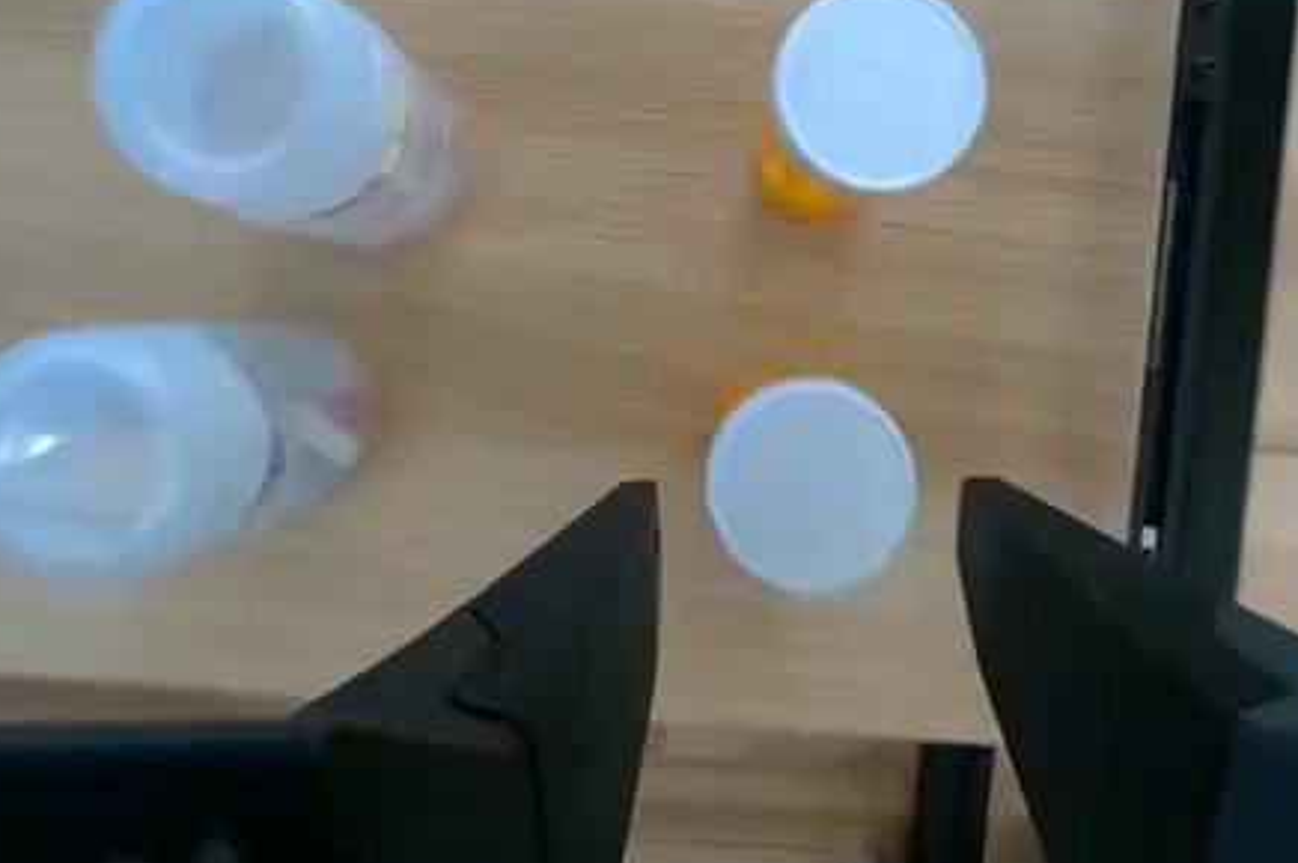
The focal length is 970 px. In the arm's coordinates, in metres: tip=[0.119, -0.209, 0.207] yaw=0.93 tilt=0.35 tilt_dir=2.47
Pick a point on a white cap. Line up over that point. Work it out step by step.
White cap: pixel (811, 459)
Spot straight below the gripper: (818, 503)
Gap right in the image ≈ -0.001 m
Gap up in the image ≈ 0.005 m
Image right, in the arm's axes = (cos(yaw), sin(yaw)) = (cos(0.93), sin(0.93)) = (0.598, 0.802)
Image up, in the arm's axes = (-sin(yaw), cos(yaw)) = (-0.802, 0.598)
Move = gap right × image right + gap up × image up = -0.001 × (0.598, 0.802) + 0.005 × (-0.802, 0.598) = (-0.005, 0.002) m
Target = tip + move = (0.119, -0.209) + (-0.005, 0.002) = (0.114, -0.207) m
Length of the move = √((-0.005)² + 0.002²) = 0.005 m
Lined up before the move (within 0.02 m)? 0.005 < 0.02, so yes
